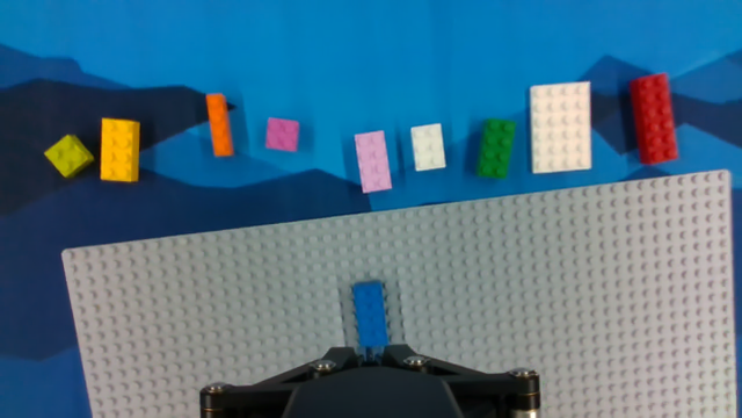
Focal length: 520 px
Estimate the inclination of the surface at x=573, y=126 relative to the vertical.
89 deg

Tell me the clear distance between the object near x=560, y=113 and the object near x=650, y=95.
2 centimetres

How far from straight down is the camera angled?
6 deg

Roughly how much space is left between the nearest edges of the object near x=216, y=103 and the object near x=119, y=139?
4 centimetres

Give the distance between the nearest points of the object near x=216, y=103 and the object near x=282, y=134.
2 centimetres

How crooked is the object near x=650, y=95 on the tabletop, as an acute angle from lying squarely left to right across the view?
78 deg

